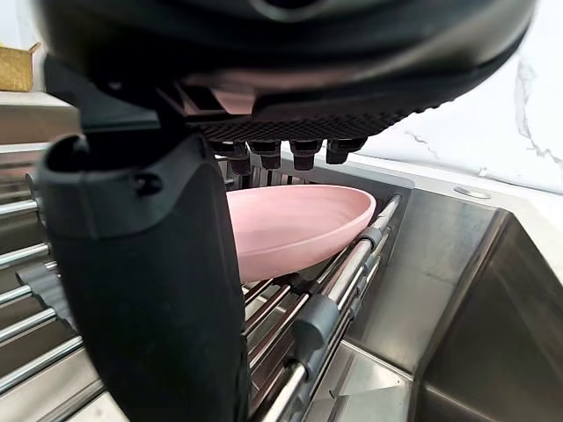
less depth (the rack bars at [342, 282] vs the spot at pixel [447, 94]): the spot at pixel [447, 94]
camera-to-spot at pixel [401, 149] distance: 37.1 cm
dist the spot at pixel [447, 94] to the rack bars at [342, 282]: 8.3 cm
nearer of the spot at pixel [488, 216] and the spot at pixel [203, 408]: the spot at pixel [203, 408]
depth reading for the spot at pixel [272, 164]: 16.4 cm
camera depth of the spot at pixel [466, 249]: 23.8 cm
